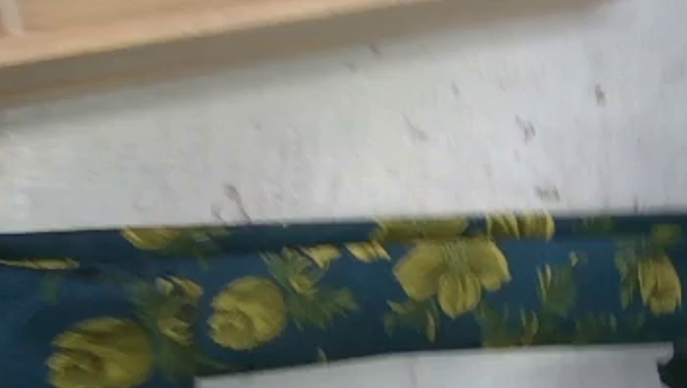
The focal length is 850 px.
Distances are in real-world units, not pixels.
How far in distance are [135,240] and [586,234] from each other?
0.17m

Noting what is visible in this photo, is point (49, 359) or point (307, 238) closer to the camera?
point (49, 359)

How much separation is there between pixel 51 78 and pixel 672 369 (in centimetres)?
18.3

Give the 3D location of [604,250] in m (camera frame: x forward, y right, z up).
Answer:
(0.315, 0.089, -0.021)

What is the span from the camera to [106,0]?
243 mm

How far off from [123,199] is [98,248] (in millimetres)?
18

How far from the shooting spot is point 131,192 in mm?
244

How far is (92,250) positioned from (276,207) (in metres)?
0.06

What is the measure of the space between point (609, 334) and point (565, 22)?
0.374 ft

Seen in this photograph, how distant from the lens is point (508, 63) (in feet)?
1.05

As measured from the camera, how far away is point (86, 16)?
0.787 feet

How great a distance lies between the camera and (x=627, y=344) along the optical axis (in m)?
0.32

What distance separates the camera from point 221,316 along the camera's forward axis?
23.8cm

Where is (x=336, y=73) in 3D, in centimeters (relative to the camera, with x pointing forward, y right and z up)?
(28.4, -0.4, 3.8)

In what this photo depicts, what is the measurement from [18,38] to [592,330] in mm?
216

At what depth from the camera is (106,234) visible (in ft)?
0.77

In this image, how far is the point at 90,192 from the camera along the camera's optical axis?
0.24 m

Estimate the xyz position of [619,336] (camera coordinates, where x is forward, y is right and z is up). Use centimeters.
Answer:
(31.6, 9.6, -5.2)

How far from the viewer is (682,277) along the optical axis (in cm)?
33.4
